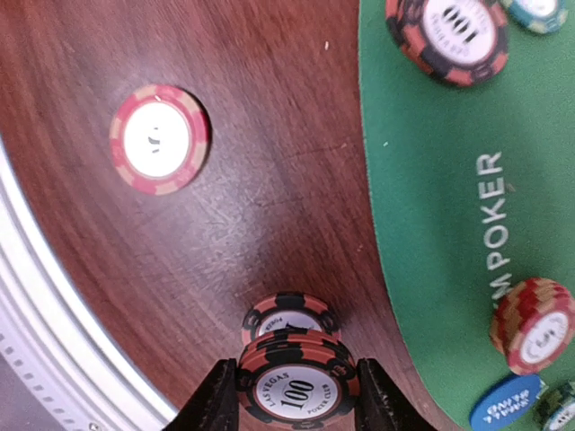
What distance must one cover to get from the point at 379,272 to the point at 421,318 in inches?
1.13

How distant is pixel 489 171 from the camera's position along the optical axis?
0.313 feet

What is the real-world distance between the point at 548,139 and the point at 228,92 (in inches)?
4.96

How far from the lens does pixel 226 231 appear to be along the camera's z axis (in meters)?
0.108

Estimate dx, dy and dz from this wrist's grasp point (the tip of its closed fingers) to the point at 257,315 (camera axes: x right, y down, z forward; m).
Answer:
(-0.015, -0.015, 0.019)

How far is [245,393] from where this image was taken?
0.244 feet

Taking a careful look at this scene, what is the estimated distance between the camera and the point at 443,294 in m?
0.108

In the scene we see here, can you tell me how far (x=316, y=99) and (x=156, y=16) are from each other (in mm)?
69

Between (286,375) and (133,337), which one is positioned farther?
(133,337)

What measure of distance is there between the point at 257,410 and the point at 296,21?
127 millimetres

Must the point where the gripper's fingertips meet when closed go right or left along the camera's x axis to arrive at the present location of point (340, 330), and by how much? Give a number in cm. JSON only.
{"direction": "right", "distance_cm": 1.8}

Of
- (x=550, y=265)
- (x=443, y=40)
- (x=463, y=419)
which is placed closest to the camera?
(x=443, y=40)

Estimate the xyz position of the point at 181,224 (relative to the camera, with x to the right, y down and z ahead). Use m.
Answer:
(-0.041, 0.004, 0.108)

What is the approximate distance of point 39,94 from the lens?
0.319ft

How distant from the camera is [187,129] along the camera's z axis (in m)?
0.097

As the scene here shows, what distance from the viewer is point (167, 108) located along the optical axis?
95 millimetres

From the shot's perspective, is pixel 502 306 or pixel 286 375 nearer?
pixel 286 375

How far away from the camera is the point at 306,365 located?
0.077m

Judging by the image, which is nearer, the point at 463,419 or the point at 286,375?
the point at 286,375

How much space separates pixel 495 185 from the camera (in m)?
0.096

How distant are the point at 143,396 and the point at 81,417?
0.251 ft

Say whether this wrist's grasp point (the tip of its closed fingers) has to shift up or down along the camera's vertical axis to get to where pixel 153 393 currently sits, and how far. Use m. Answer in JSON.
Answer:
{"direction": "down", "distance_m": 0.042}

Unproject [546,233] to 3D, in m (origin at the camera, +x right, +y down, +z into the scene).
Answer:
(0.110, 0.009, 0.100)

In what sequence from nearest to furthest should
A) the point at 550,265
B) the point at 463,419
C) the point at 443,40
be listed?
the point at 443,40 < the point at 550,265 < the point at 463,419

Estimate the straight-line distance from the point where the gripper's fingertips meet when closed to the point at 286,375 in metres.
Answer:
0.017

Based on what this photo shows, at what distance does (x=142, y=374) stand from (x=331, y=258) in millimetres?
115

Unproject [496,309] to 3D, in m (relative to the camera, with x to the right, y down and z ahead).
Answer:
(0.090, 0.042, 0.108)
